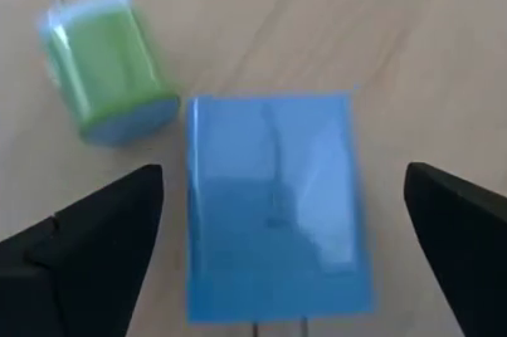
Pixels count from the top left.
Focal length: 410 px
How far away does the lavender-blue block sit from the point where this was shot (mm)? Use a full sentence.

The lavender-blue block lies at roughly 101 millimetres from the camera.

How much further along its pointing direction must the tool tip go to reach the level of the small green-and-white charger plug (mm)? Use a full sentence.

Along where the gripper points, the separation between its tips and the small green-and-white charger plug is 10 millimetres.

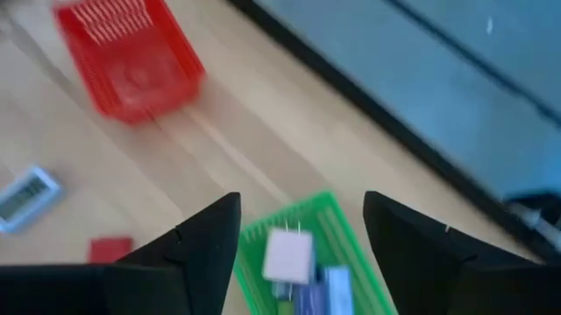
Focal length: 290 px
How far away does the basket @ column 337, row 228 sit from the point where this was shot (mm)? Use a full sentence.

The basket @ column 337, row 228 lies at roughly 276 millimetres from the camera.

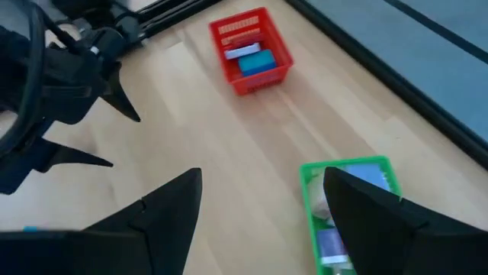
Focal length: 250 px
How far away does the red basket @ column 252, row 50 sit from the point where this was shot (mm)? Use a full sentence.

The red basket @ column 252, row 50 lies at roughly 456 millimetres from the camera.

